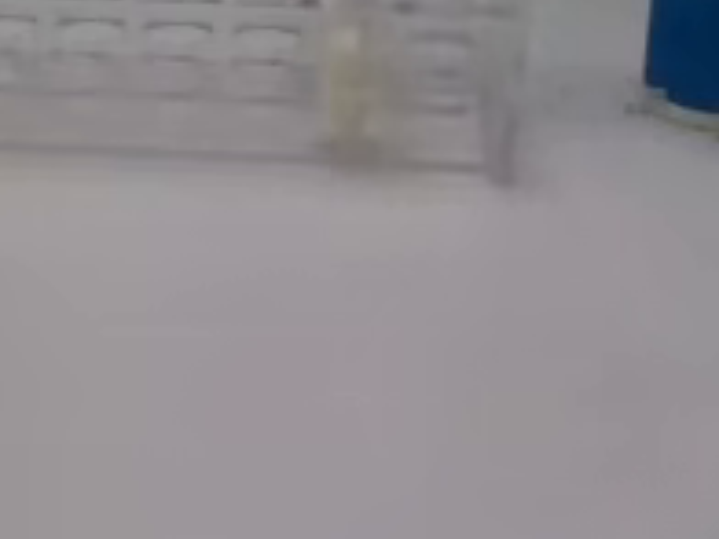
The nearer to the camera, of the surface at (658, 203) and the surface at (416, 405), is the surface at (416, 405).
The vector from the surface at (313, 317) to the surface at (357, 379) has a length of 3.6 centimeters.
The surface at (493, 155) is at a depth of 48.0 centimeters.
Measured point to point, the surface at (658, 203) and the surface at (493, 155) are 6.6 centimeters apart.
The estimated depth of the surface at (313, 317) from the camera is 39.2 centimeters.
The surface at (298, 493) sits 32.1 centimeters from the camera.
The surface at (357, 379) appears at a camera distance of 36.4 centimeters.
